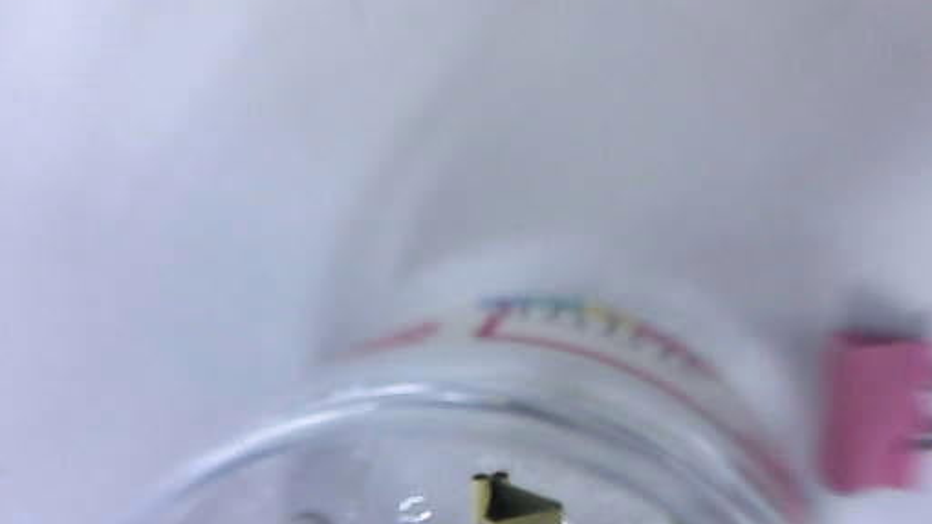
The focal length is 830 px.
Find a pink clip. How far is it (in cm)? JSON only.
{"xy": [879, 378], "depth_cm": 13.6}
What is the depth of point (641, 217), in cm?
14.5
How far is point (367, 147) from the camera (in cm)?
14.8
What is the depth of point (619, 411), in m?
0.147
